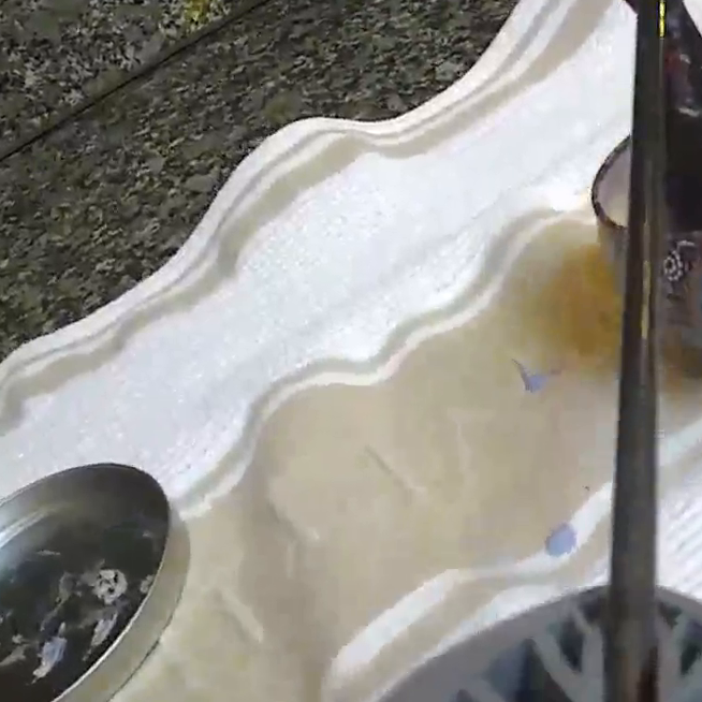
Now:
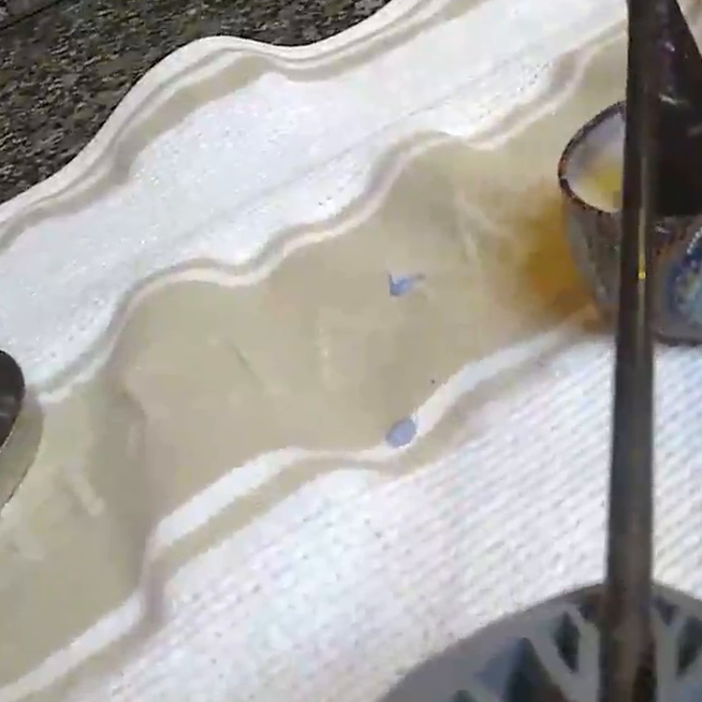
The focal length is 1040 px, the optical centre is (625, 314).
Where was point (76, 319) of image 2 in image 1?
[207, 427]
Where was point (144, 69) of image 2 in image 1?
[234, 152]
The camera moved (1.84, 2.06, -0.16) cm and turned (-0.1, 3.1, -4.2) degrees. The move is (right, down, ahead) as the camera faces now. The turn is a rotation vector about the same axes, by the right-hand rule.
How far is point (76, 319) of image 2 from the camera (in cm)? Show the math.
Match in image 1: (207, 427)
Lens distortion: too large to triangulate
Depth ≈ 28.0 cm
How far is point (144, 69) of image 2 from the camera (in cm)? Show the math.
Match in image 1: (234, 152)
Lens distortion: too large to triangulate
Depth ≈ 44.2 cm
